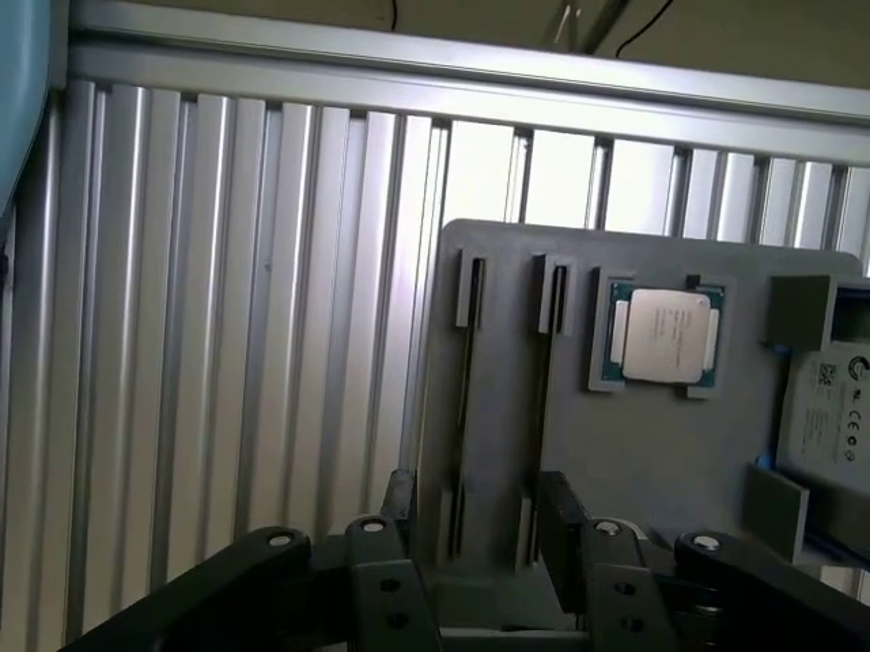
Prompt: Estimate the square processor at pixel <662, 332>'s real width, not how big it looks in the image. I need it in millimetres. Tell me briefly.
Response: About 51mm across.

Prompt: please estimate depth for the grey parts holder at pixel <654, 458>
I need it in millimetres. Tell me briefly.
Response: Maybe 262mm.

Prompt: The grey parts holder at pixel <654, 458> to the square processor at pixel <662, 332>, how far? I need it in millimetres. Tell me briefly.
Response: The distance is about 65mm.

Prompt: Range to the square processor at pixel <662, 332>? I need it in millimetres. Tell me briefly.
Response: 244mm, roughly.

